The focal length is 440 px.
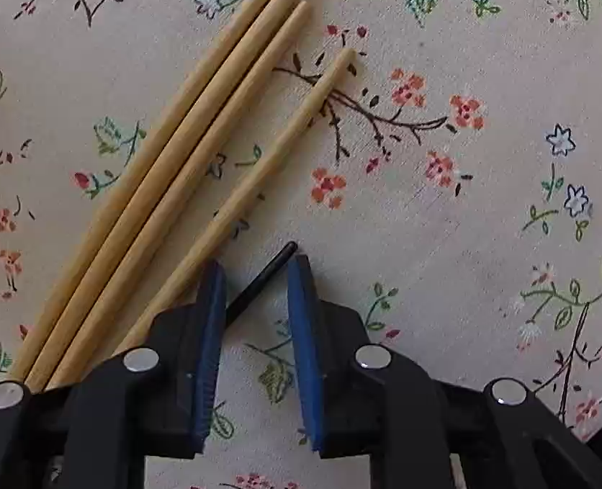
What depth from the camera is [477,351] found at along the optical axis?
12.8cm

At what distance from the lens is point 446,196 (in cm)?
12.0

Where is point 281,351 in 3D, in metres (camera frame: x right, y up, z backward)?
(-0.006, -0.033, -0.133)

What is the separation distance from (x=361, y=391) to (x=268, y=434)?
72 mm

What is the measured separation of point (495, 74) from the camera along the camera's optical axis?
11.2 cm

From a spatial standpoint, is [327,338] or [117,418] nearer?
[117,418]

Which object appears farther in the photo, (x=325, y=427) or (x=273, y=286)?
(x=273, y=286)

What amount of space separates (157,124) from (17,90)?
0.059 metres

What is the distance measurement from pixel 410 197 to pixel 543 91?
0.052 meters

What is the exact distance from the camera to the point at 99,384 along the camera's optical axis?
0.230 ft

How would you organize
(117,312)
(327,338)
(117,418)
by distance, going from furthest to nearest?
(117,312), (327,338), (117,418)

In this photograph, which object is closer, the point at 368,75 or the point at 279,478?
the point at 368,75

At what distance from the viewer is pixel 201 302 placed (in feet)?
0.331

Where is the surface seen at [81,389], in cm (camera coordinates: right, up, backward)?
(-3.7, -2.7, -6.8)

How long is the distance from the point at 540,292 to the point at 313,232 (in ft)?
0.241

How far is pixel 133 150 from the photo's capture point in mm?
125

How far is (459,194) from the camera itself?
120 millimetres

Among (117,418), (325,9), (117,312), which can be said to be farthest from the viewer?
(117,312)

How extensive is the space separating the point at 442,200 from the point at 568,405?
0.091 metres

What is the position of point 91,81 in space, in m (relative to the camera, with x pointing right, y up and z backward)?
(-0.066, 0.050, -0.122)

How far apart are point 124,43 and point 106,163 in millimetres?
38

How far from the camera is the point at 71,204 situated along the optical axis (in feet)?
0.425

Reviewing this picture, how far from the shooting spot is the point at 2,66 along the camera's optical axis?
12.3cm
